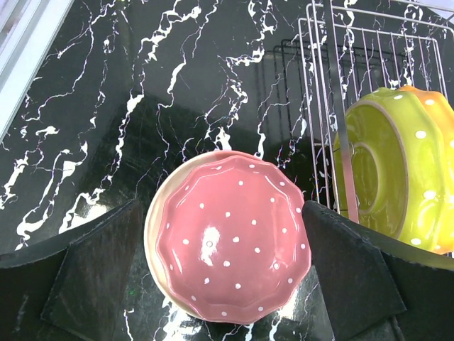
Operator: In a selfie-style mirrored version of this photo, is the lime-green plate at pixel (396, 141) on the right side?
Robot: No
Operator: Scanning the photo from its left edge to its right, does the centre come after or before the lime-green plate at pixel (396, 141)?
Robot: Before
